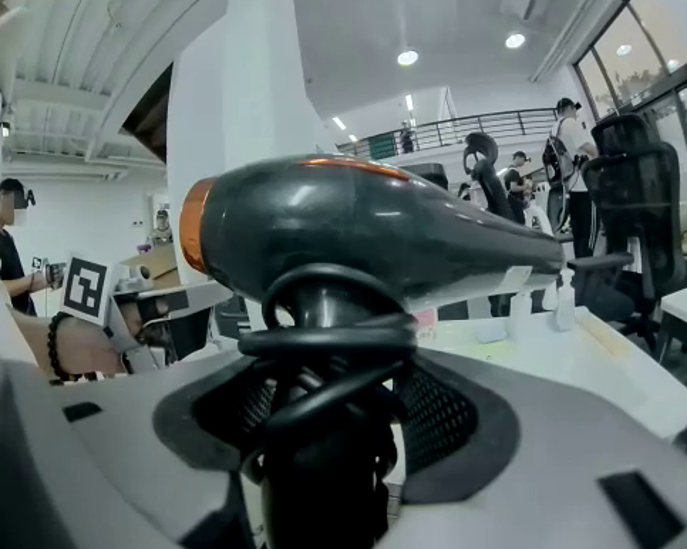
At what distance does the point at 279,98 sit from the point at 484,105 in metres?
7.166

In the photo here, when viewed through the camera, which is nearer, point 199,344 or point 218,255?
point 218,255

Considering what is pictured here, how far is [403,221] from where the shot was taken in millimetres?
98

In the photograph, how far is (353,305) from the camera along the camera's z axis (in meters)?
0.099

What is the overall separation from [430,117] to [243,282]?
8319mm

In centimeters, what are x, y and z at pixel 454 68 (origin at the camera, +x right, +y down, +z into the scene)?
(325.8, -563.4, 406.8)

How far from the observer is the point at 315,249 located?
97 millimetres

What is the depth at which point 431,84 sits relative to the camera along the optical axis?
4.797 meters

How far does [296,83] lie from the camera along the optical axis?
61.8 centimetres

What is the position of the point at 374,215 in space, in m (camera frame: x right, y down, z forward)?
(0.015, -0.027, 0.096)

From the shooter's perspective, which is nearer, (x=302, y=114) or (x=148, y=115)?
(x=302, y=114)

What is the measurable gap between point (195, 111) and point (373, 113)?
6980 mm

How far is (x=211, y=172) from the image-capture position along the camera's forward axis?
3.415ft

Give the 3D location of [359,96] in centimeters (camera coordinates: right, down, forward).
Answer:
(56.1, -557.0, 539.5)

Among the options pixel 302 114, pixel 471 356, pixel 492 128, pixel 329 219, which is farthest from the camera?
pixel 492 128

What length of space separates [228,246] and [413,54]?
22.237 feet

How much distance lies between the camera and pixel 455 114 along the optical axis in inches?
192.83

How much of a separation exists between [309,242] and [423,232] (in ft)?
0.179

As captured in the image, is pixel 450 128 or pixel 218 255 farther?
pixel 450 128

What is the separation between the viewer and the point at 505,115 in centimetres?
421.2

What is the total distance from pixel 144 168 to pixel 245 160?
4.147 m

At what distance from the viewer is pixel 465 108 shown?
4.710 m

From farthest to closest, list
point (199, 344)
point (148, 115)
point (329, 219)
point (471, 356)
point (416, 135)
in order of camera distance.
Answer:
point (416, 135) > point (148, 115) > point (471, 356) > point (199, 344) > point (329, 219)
